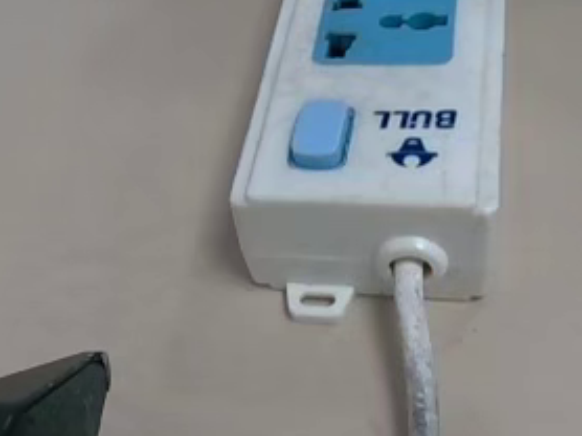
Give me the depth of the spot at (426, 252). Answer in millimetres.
176 mm.
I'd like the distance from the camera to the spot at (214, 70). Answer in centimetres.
25.4 cm.
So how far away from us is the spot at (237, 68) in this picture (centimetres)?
25.3 cm.
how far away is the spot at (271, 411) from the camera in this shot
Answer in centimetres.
17.9 cm.
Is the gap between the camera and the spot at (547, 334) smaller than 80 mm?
No.
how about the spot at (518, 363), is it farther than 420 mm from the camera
No.
